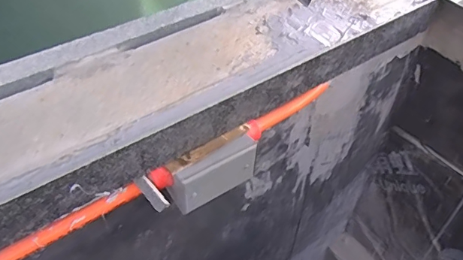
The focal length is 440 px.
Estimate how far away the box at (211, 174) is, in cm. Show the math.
Opposite edges: (168, 192), (257, 142)
Actual span ≈ 13.5 cm
Span in the image = √((257 - 168)² + (192 - 142)²) = 102 px
Depth = focal length · actual span / span in the image = 440 · 13.5 / 102 = 58.2 cm
